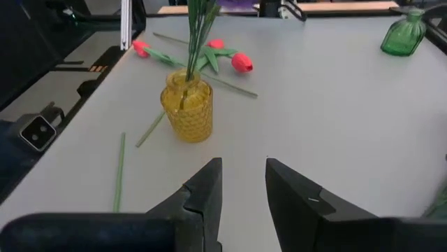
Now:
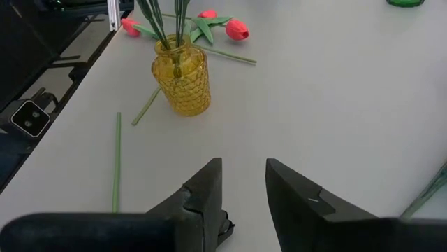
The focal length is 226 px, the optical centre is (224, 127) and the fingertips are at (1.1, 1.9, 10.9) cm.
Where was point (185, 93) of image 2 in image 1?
[190, 123]
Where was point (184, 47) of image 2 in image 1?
[193, 83]
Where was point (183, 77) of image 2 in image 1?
[189, 109]
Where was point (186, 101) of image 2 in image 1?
[190, 129]
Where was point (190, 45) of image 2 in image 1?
[199, 81]
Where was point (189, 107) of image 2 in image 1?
[192, 135]
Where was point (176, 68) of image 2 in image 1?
[183, 100]
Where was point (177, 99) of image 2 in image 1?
[182, 127]
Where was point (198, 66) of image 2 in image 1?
[204, 100]
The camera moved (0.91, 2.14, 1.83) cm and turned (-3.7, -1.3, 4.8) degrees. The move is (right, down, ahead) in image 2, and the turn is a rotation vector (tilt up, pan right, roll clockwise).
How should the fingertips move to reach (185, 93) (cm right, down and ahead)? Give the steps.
Same point in image 1: (190, 123)
Lens distortion: small
With the camera's turn undone = (190, 123) rotated by (3.7, 1.3, -4.8) degrees = (194, 111)
Shift in y = 111 - 93 = 18 px
Pixels from centre = 111 - 127 = -16 px
Depth = (focal length × move down - pixels from centre × move ahead) / shift = (226 × 2.14 - (-16) × 1.83) / 18 = (483.64 - (-29.28)) / 18 = 512.92 / 18 = 28.5 cm
Right of the camera = (x - centre x) × depth / focal length = (185 - 224) × 28.5 / 226 = -4.9 cm
Down from the camera = (y - centre y) × depth / focal length = (93 - 127) × 28.5 / 226 = -4.3 cm
Offset = (right, down, depth) - fingertips = (-4.9, -4.3, 28.5) - (1.1, 1.9, 10.9) = (-6.0, -6.2, 17.6) cm
Is that point where the fingertips would close? no
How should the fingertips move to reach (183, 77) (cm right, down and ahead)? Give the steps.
Same point in image 1: (189, 109)
Lens distortion: small
With the camera's turn undone = (189, 109) rotated by (3.7, 1.3, -4.8) degrees = (192, 97)
Shift in y = 97 - 77 = 20 px
Pixels from centre = 97 - 127 = -30 px
Depth = (focal length × move down - pixels from centre × move ahead) / shift = (226 × 2.14 - (-30) × 1.83) / 20 = (483.64 - (-54.9)) / 20 = 538.54 / 20 = 26.9 cm
Right of the camera = (x - centre x) × depth / focal length = (183 - 224) × 26.9 / 226 = -4.9 cm
Down from the camera = (y - centre y) × depth / focal length = (77 - 127) × 26.9 / 226 = -6.0 cm
Offset = (right, down, depth) - fingertips = (-4.9, -6.0, 26.9) - (1.1, 1.9, 10.9) = (-6.0, -7.9, 16.0) cm
Is that point where the fingertips would close? no
